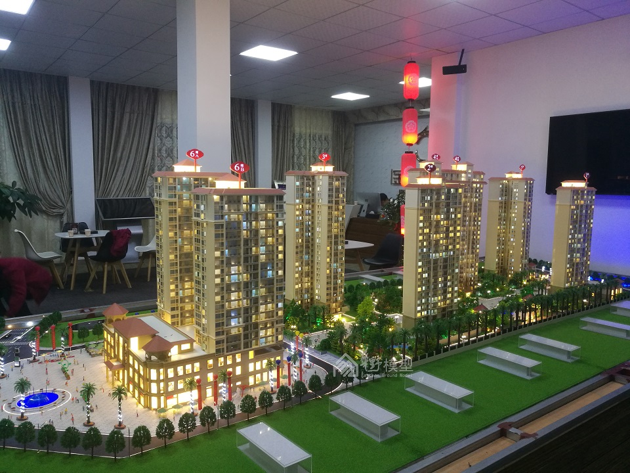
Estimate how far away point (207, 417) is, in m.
1.760
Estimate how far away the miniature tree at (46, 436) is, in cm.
163.4
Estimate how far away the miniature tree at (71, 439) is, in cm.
166.4
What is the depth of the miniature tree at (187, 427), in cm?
173.1
